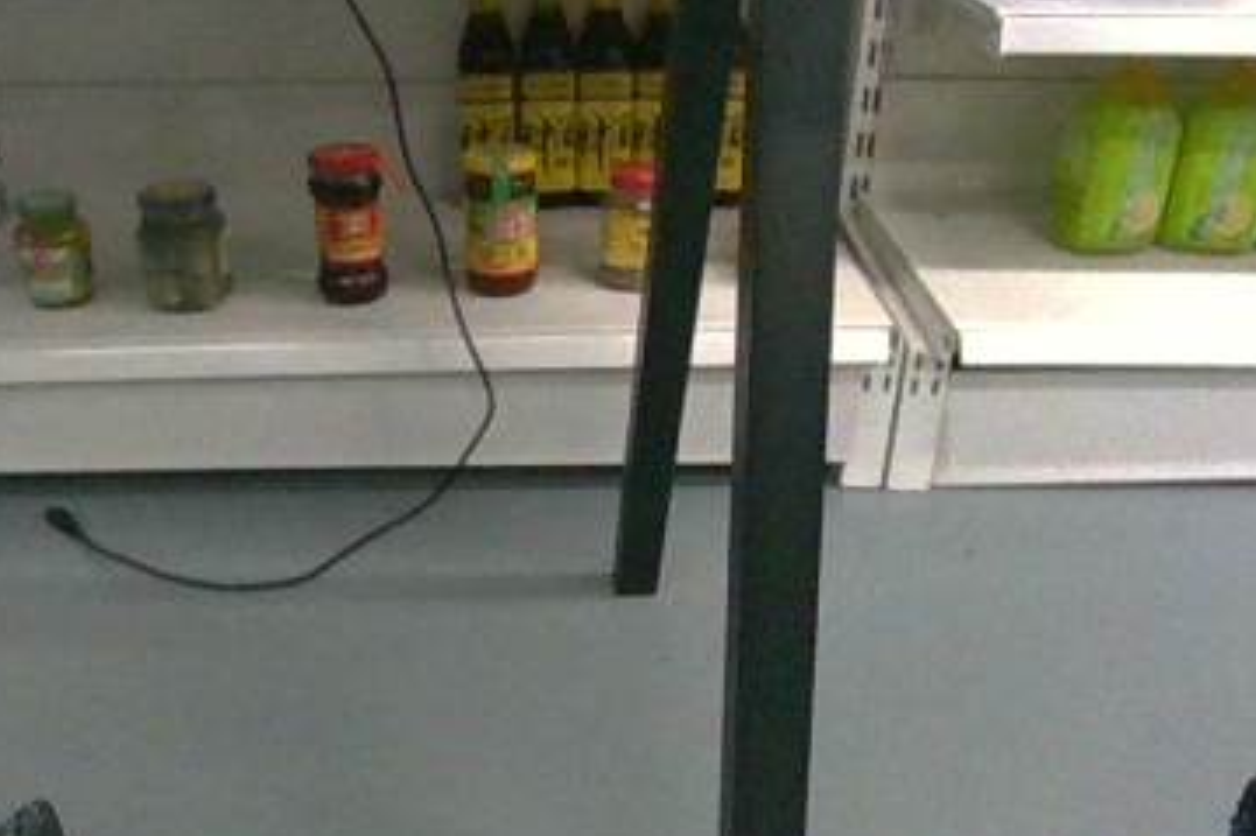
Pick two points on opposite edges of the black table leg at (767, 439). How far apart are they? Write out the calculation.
Actual size ~ 4.0 cm
Endpoints: (737, 438), (825, 442)
Apparent size = sqrt((825 - 737)**2 + (442 - 438)**2) = 88 px
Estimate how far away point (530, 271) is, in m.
1.31
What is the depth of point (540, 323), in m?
1.27
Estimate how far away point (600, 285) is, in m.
1.35
